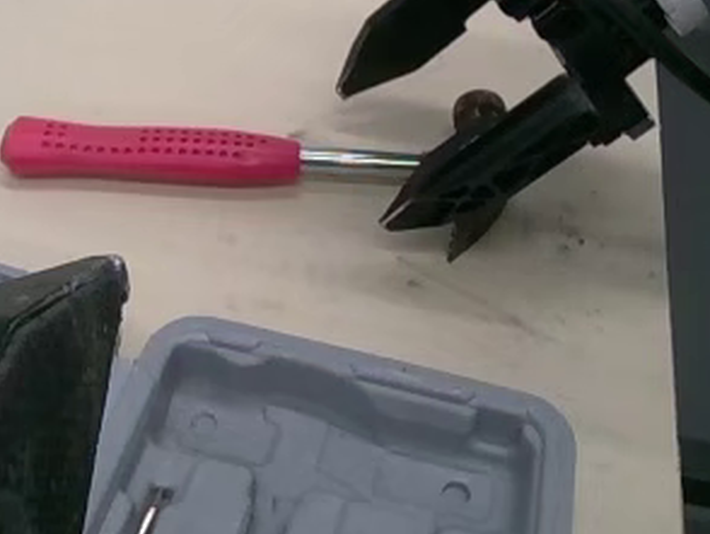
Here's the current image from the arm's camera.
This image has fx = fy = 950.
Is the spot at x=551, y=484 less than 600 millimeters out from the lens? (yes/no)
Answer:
yes
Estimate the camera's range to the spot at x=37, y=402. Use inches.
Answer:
The spot at x=37, y=402 sits 3.0 inches from the camera.
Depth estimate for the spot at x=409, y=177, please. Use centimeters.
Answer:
The spot at x=409, y=177 is at a depth of 31.4 centimeters.
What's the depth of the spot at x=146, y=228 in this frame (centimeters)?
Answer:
The distance between the lens and the spot at x=146, y=228 is 31.8 centimeters.
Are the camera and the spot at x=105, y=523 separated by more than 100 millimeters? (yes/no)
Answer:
yes
